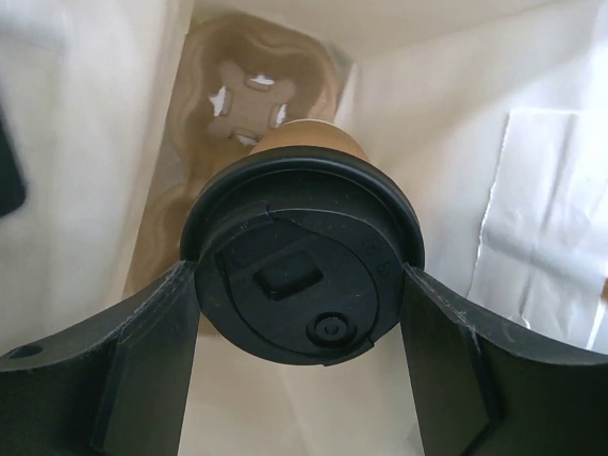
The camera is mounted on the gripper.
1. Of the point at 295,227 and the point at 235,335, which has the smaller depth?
The point at 295,227
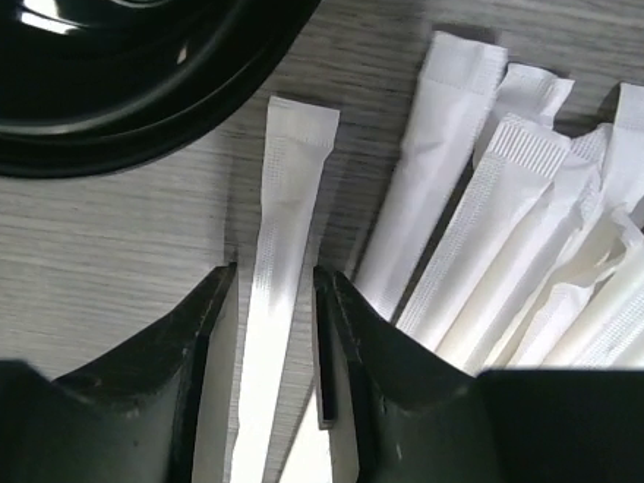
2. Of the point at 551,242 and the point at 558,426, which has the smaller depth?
The point at 558,426
